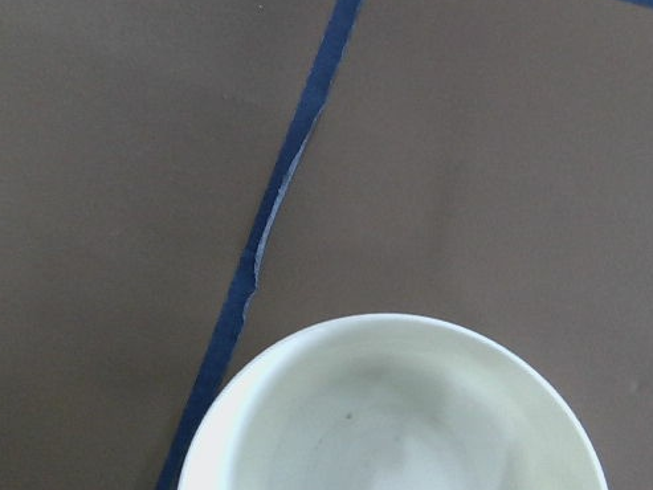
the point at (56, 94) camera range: 253 mm
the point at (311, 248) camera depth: 230 mm
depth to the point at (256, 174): 237 mm
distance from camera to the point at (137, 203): 242 mm
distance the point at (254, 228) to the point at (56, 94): 100 mm
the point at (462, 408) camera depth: 203 mm
